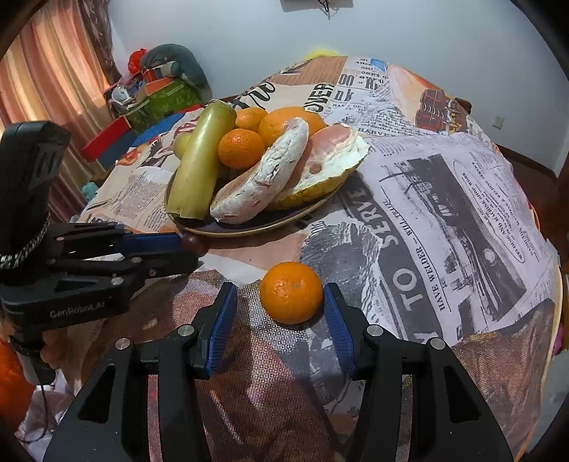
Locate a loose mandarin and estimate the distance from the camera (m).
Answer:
[291, 292], 0.105 m

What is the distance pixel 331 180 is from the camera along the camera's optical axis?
0.474 ft

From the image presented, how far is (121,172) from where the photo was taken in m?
0.355

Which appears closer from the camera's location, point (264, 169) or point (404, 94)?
point (264, 169)

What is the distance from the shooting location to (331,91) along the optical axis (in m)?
0.354

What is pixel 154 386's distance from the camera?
0.096 metres

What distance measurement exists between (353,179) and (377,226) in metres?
0.056

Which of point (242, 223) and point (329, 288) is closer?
point (329, 288)

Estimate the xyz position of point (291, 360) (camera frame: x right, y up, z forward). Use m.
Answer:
(0.007, -0.067, 0.104)

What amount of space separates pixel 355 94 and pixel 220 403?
1.583ft

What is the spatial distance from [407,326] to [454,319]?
3.7 cm

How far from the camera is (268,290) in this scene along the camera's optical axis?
11.0cm

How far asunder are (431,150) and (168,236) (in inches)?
10.99

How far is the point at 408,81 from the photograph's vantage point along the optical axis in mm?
354

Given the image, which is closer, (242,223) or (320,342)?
(320,342)

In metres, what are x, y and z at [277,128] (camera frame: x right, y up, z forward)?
(0.000, 0.091, 0.172)

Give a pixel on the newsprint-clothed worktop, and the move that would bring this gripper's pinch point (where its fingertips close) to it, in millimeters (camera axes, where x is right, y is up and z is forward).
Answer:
(445,213), offset (136, 55, 13)

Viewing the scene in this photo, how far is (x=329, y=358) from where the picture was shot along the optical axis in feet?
0.330

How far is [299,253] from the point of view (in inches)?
5.74
